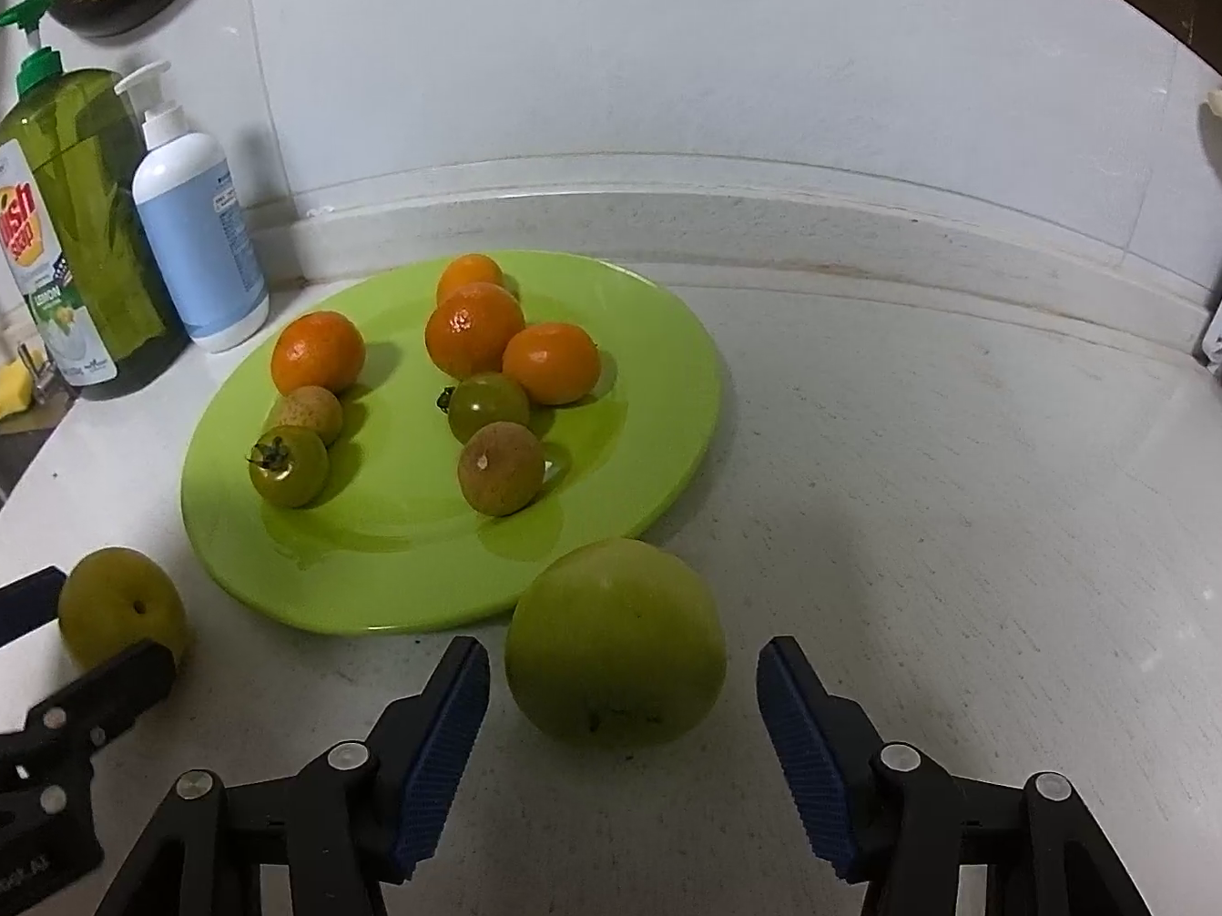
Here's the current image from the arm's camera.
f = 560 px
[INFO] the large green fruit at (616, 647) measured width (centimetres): 5
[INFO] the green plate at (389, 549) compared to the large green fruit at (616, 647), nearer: large green fruit
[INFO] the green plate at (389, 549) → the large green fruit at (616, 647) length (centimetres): 9
